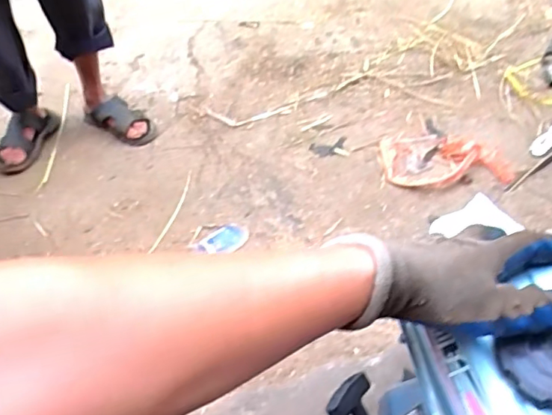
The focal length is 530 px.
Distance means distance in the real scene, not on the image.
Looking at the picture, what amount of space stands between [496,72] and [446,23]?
0.329m

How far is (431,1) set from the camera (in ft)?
6.138

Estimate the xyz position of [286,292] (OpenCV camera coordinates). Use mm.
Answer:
(6, 45, 285)

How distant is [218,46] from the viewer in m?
1.783

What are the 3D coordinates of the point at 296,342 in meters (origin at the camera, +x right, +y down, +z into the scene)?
(0.012, 0.077, 0.301)

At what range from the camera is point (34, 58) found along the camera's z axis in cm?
188.2

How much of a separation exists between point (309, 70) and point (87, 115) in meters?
0.664

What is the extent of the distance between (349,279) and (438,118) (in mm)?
1149

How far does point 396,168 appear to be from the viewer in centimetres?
118.4

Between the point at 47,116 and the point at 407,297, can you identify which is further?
the point at 47,116

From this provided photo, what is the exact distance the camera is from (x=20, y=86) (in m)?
1.273

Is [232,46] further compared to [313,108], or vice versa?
[232,46]

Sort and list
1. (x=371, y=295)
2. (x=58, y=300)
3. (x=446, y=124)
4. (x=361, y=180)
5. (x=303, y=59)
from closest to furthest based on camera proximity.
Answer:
(x=58, y=300), (x=371, y=295), (x=361, y=180), (x=446, y=124), (x=303, y=59)

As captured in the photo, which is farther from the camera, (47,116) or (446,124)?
(47,116)

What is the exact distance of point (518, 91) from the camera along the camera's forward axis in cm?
141.4

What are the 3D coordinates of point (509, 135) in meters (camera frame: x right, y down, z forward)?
(0.546, -0.169, 1.241)

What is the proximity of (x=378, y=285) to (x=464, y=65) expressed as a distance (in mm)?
1411

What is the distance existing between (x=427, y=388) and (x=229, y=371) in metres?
0.183

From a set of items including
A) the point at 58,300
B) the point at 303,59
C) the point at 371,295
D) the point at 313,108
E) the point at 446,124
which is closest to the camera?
the point at 58,300

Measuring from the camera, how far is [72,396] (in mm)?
220

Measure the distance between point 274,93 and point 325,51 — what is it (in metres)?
0.248

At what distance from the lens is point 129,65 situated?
175.6cm

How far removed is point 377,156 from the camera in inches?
49.47
